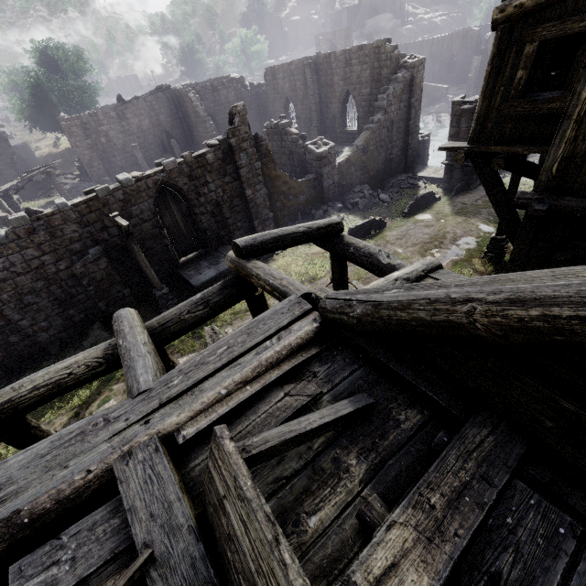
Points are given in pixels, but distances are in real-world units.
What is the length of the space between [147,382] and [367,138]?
22.1 meters

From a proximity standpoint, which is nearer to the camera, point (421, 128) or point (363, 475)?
point (363, 475)

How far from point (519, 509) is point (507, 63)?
843cm

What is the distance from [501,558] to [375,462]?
0.89m

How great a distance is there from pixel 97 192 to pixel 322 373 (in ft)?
41.8

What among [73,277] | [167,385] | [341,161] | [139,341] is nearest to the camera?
[167,385]

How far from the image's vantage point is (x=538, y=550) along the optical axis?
5.67ft

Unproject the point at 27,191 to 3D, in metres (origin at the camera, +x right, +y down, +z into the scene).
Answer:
(-26.89, -10.23, 29.62)

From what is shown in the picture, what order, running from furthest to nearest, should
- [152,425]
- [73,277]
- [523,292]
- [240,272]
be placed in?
[73,277] → [240,272] → [152,425] → [523,292]

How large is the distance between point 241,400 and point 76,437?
1.56 m

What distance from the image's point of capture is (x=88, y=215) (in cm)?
1188

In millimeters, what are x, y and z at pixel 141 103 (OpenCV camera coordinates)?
(-14231, -17756, 27516)

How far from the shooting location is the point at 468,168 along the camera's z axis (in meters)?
20.2

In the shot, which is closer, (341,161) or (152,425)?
(152,425)

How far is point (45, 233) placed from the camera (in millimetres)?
11266

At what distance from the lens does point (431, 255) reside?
1367 centimetres

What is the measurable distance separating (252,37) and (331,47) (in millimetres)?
31536

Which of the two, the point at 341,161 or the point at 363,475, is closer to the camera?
the point at 363,475

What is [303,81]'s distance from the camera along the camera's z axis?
28109 millimetres

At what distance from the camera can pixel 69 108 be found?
1383 inches

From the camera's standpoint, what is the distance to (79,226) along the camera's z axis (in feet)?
38.7

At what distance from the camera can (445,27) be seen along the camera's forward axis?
2960 inches

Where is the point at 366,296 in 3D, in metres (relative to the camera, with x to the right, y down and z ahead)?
(0.70, 0.03, 2.79)
